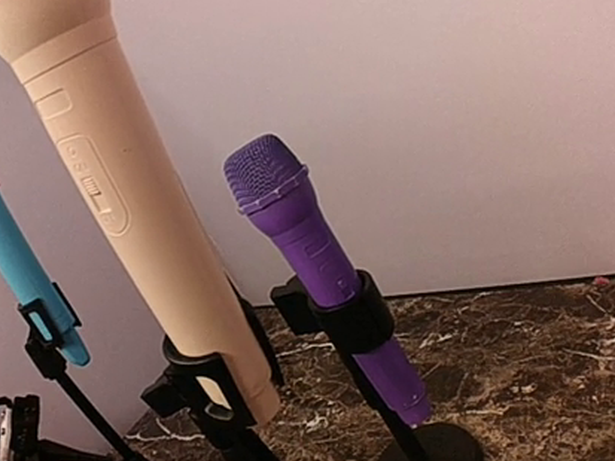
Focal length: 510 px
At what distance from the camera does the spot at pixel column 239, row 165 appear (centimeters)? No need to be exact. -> Roughly 30 centimeters from the viewpoint.
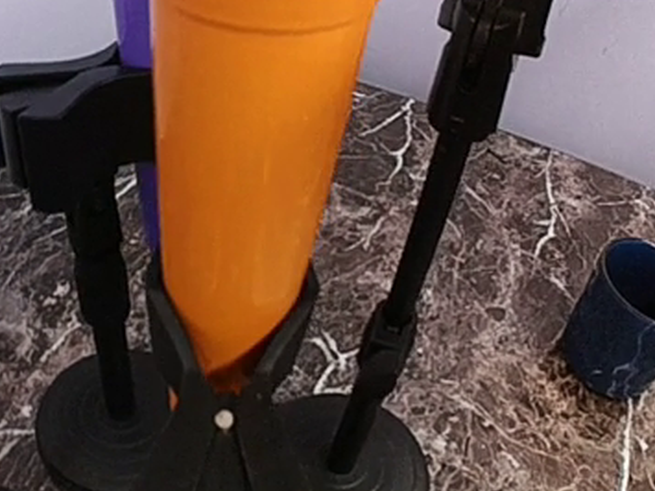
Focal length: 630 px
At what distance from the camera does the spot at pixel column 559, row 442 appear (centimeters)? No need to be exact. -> Roughly 40 centimeters from the viewpoint.
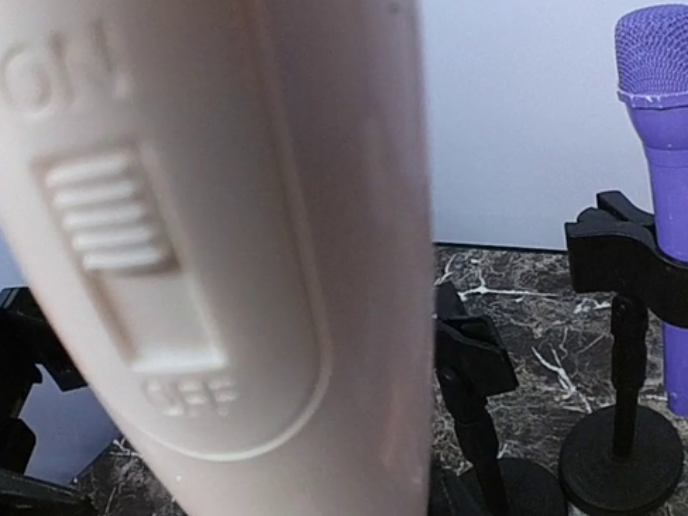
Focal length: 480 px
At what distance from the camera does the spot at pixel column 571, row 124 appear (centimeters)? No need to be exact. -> Roughly 52 centimeters from the viewpoint.
